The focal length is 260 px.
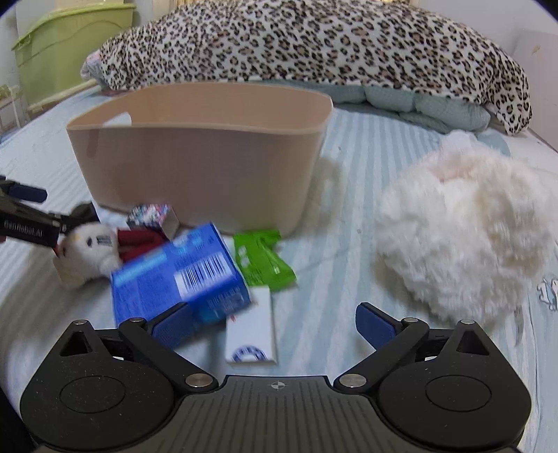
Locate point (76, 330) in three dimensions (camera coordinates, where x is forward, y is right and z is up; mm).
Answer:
(69, -72, -31)

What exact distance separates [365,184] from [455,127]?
49.0cm

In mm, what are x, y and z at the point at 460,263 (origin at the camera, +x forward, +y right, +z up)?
(151, 129, -13)

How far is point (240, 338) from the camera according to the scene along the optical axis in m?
0.165

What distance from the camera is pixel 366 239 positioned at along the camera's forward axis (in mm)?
257

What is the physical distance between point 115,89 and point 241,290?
93.1 centimetres

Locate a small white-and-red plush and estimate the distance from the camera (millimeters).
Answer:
(87,251), 176 millimeters

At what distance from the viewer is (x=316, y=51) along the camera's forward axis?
19.68 inches

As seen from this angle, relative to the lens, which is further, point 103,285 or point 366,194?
point 366,194

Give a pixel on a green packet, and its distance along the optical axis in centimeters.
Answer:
(262, 258), 21.1 centimeters

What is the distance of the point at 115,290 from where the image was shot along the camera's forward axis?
0.158 meters

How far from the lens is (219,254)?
172mm

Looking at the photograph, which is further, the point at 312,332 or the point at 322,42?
the point at 322,42

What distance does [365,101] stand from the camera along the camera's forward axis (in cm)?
65.9

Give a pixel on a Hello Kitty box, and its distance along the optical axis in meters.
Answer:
(153, 216), 0.228 meters

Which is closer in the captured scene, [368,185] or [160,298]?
[160,298]

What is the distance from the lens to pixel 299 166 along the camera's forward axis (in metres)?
0.193

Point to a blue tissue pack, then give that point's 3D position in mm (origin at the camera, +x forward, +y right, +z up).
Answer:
[181, 279], at (163, -63, -23)

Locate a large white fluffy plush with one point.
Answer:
(464,237)

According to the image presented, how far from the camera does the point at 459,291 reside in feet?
0.504

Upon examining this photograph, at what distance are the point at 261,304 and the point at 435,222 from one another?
13.7 cm

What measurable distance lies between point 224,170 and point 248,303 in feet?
0.333

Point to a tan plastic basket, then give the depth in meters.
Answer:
(195, 164), 0.192 meters
